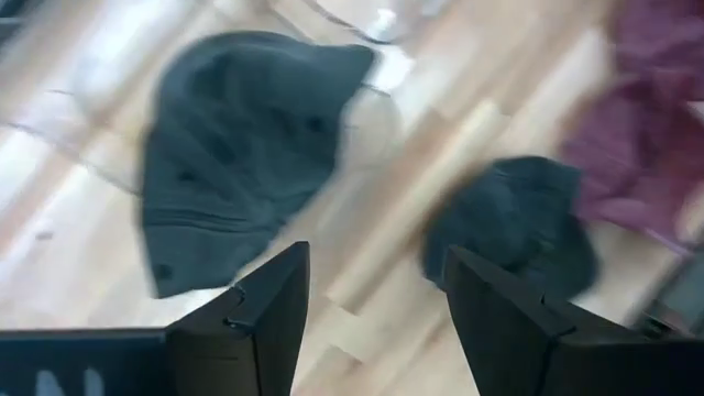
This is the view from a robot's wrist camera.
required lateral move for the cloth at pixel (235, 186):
left
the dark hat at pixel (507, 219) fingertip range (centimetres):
31.7
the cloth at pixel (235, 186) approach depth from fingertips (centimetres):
11.9
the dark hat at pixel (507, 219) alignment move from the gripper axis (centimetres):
15.5 to the right; 9.5 down
